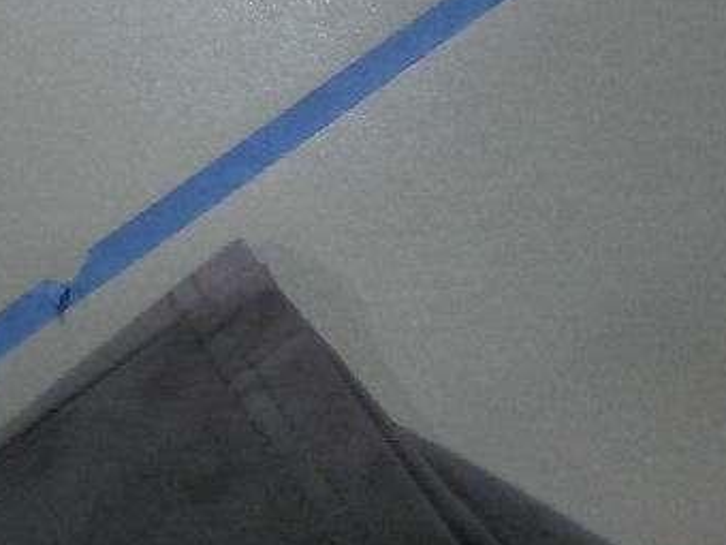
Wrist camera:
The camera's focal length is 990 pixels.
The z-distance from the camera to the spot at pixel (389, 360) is 22cm.
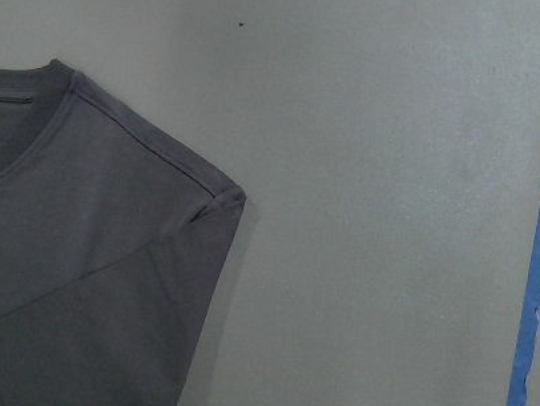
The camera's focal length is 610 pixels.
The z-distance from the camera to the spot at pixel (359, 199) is 38cm.
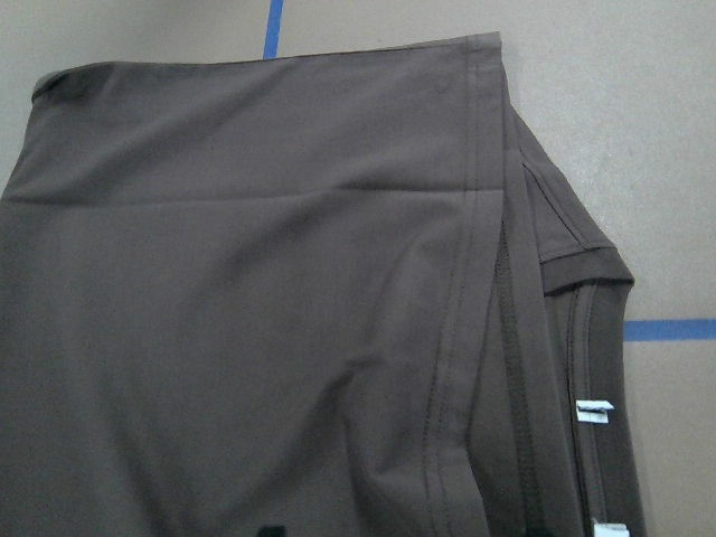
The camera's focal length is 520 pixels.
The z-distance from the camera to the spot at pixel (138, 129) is 35cm.
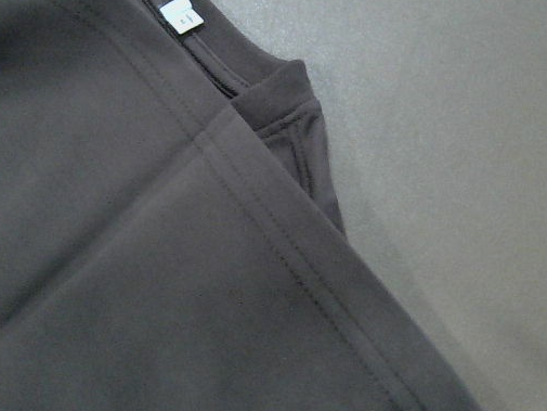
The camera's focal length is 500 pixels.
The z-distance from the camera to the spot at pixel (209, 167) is 19cm.
